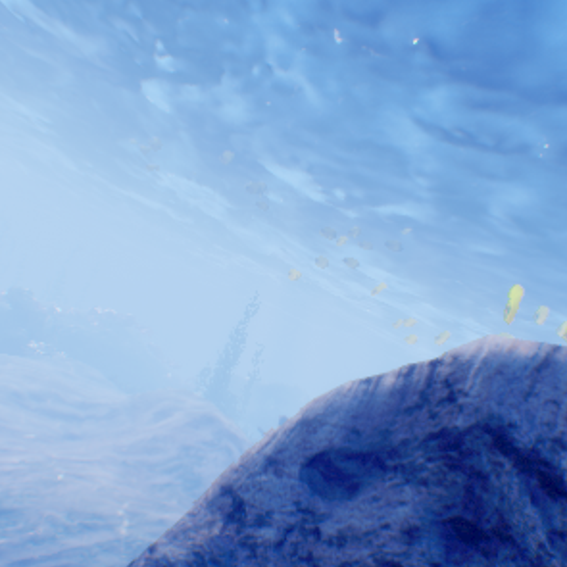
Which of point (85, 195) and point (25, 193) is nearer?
point (85, 195)

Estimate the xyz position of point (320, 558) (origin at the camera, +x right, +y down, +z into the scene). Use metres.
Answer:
(0.28, 2.12, 4.67)

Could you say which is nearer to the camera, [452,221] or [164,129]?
[452,221]

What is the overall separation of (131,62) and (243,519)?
60.4 feet

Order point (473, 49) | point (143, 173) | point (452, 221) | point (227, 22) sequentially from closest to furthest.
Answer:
point (473, 49)
point (227, 22)
point (452, 221)
point (143, 173)

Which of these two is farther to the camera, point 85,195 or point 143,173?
point 85,195

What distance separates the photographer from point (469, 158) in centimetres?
1672

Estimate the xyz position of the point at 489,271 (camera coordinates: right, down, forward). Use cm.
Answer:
(876, -46, 2610)

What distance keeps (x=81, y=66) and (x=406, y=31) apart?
14.8 m

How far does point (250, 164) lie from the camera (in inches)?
1017

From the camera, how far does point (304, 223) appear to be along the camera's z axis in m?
31.9

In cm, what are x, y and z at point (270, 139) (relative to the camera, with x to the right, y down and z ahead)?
(-47, -508, 2195)

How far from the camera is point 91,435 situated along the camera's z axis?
20.9 m

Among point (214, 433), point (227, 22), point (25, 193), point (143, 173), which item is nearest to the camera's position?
point (227, 22)

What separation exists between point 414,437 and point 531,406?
1.00 meters

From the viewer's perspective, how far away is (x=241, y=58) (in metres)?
16.8

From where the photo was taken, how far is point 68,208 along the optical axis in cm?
7583

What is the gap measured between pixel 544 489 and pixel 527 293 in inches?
966

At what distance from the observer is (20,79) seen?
2847 cm

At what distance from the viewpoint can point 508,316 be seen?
8666mm

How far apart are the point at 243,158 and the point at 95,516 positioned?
17096mm

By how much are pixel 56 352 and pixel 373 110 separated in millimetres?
26901

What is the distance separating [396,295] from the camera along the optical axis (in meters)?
39.8
